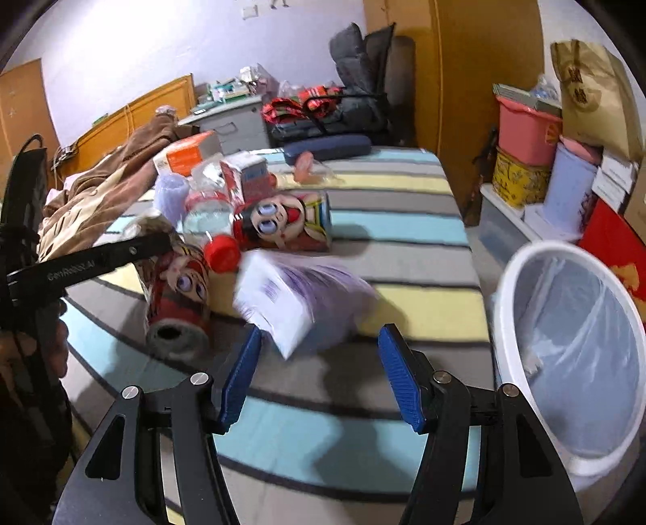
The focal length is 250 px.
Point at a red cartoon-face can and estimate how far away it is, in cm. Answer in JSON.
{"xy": [287, 220], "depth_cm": 19.6}
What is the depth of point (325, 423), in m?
0.122
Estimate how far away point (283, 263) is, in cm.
12.7
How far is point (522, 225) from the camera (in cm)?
59.0
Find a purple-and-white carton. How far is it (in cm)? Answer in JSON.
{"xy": [299, 299], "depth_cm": 11.2}
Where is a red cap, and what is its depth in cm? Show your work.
Location: (220, 253)
Edge pixels: (220, 234), (225, 272)
Size in the image = sqrt((225 - 220)**2 + (272 - 234)**2) = 38 px
True size ~ 3.1 cm
Distance = focal length * true size / size in the image = 250 * 3.1 / 38 = 20.4 cm
